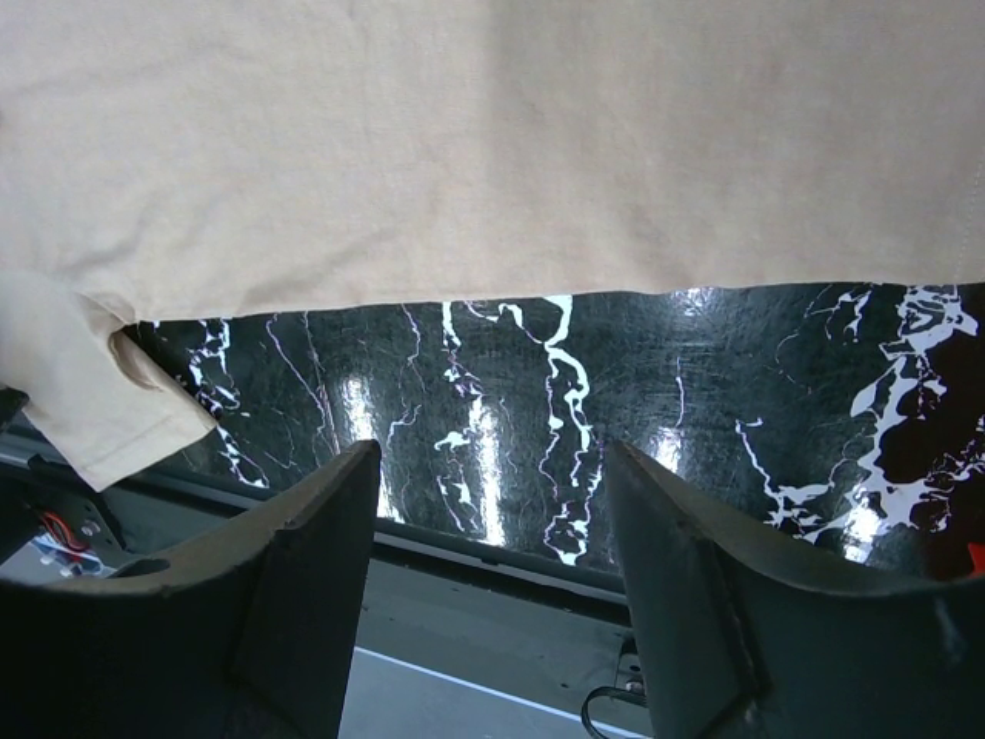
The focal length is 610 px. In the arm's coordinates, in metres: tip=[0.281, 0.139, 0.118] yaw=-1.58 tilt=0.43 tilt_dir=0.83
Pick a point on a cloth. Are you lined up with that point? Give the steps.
Cloth: pixel (217, 157)
Spot straight below the gripper: (584, 278)
Error right in the picture ~ -0.161 m
Error up in the picture ~ 0.037 m
Picture right, in the arm's axes = (cos(yaw), sin(yaw)) = (cos(-1.58), sin(-1.58)) = (-0.009, -1.000)
Picture up, in the arm's axes = (-sin(yaw), cos(yaw)) = (1.000, -0.009)
Move = error right * picture right + error up * picture up = -0.161 * (-0.009, -1.000) + 0.037 * (1.000, -0.009) = (0.038, 0.161) m
Goal = tip + move = (0.281, 0.139) + (0.038, 0.161) = (0.319, 0.300) m
Distance to move = sqrt(0.038**2 + 0.161**2) = 0.165 m
Lined up (within 0.02 m)? 0.165 >= 0.02, so no
